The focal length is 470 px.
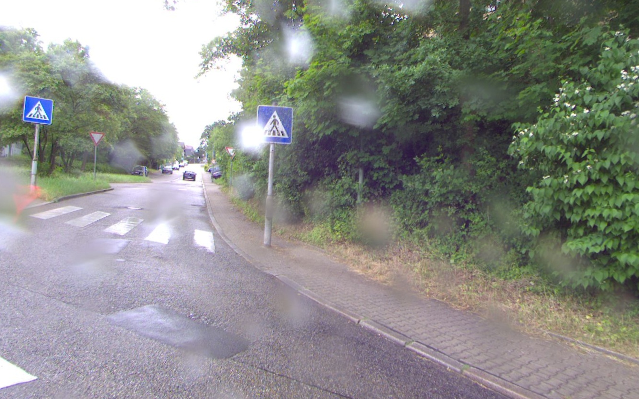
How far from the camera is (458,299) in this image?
698cm

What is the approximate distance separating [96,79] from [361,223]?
1502 centimetres

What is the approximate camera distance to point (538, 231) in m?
6.80

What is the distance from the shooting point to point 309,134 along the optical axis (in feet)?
37.6

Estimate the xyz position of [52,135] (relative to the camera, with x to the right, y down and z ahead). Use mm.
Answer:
(-11927, -2766, 21222)

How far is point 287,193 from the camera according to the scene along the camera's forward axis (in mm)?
13615

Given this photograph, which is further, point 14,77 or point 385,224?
point 14,77

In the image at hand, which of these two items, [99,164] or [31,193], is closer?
[31,193]

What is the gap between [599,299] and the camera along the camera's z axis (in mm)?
6392

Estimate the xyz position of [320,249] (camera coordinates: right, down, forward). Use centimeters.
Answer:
(3, 109, 1067)

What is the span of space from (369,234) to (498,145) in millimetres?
3302

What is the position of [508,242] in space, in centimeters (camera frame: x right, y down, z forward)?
(316, 69, 785)

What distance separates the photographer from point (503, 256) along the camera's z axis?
25.3 ft

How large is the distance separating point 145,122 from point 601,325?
230ft

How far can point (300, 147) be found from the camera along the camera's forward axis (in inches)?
492

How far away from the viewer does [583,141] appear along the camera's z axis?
578 cm

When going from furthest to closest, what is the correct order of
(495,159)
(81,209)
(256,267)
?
(81,209), (256,267), (495,159)

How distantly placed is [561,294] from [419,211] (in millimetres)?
3443

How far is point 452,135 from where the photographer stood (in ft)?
35.2

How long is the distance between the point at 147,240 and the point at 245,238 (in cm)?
261

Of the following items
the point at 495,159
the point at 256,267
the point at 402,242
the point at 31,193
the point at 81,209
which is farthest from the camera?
the point at 31,193

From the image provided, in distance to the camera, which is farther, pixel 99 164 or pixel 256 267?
pixel 99 164

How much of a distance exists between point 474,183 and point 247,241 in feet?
18.6
